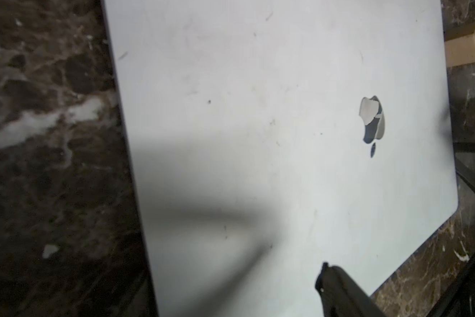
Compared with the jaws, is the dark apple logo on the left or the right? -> Right
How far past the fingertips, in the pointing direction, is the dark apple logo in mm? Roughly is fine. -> 90 millimetres
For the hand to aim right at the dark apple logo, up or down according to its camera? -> Up
